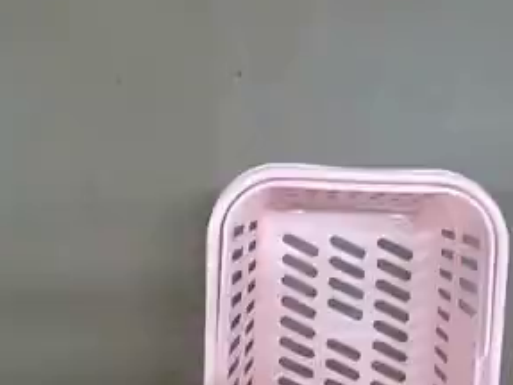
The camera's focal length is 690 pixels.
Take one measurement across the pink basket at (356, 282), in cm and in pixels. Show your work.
Actual size ≈ 19.7 cm
Edges: (206, 363), (497, 371)
Size in the image = √((497 − 206)² + (371 − 363)²) = 291 px
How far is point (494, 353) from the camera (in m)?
0.469
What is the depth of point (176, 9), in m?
0.587
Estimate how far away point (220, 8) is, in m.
0.588
